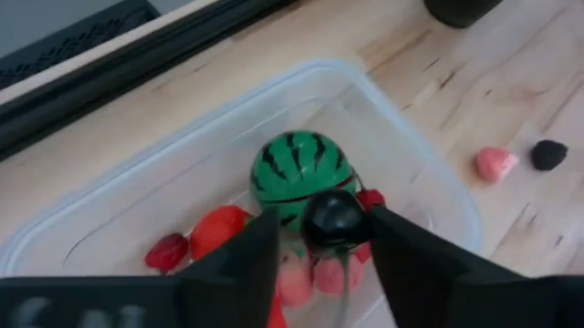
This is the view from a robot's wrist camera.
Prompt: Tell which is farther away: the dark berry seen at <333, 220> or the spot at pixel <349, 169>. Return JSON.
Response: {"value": "spot at pixel <349, 169>"}

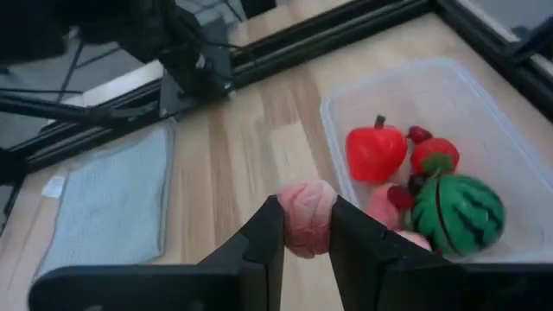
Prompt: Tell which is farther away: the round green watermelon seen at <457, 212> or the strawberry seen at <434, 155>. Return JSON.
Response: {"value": "strawberry"}

